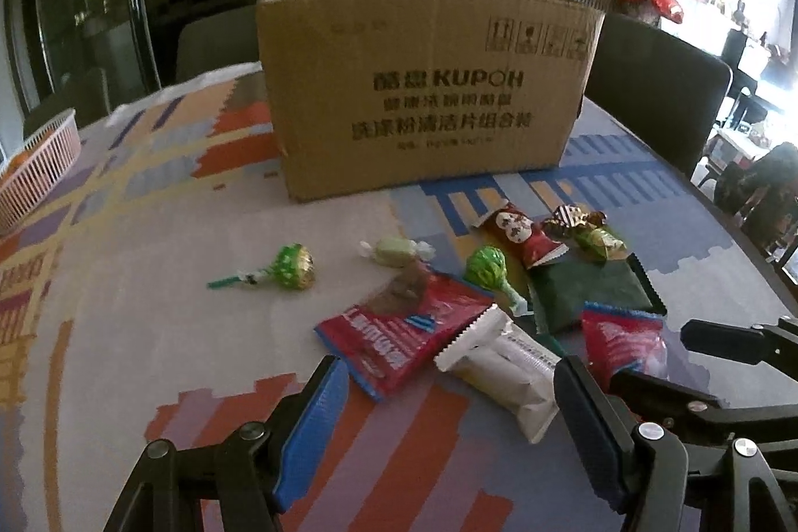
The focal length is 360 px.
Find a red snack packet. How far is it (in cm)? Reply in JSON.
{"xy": [395, 330], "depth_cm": 16.9}
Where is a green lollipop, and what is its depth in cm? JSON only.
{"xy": [485, 268], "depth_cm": 19.4}
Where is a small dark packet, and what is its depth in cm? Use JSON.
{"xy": [562, 286], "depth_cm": 20.3}
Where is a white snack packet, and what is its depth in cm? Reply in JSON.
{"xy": [495, 356], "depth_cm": 15.7}
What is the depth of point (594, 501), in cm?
13.2
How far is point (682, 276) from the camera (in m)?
0.233
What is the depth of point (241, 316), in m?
0.182
